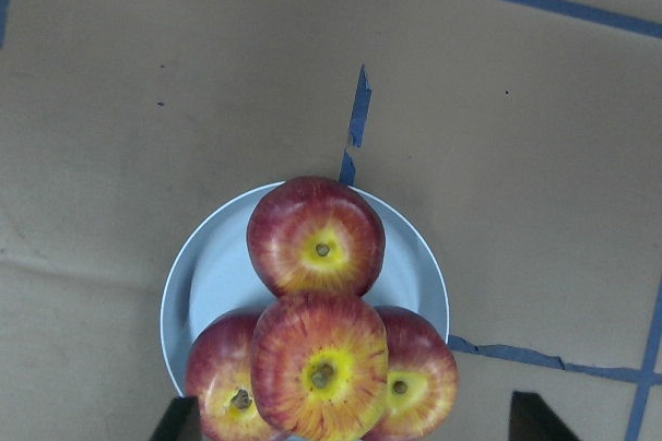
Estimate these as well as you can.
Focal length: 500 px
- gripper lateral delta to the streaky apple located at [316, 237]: Left 0.5 inches.
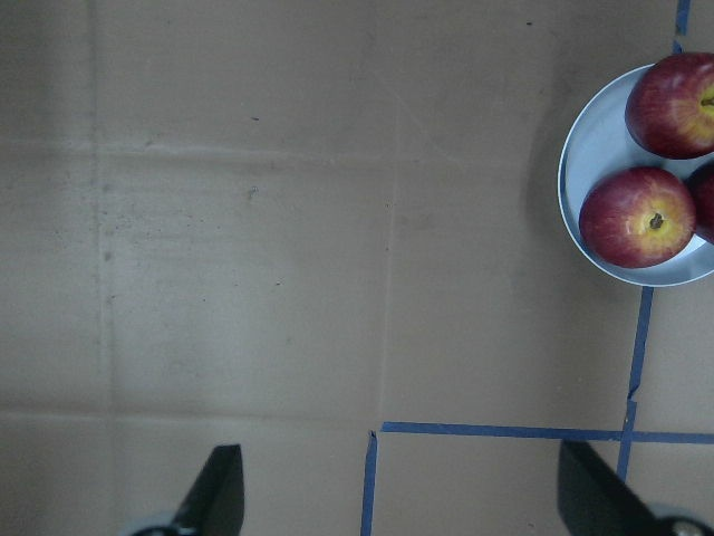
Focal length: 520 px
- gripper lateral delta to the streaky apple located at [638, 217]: Right 7.7 inches.
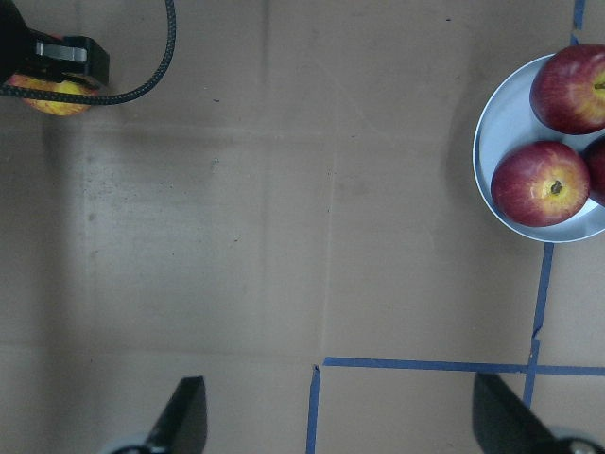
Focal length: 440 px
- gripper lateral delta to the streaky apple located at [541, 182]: Right 7.6 inches.
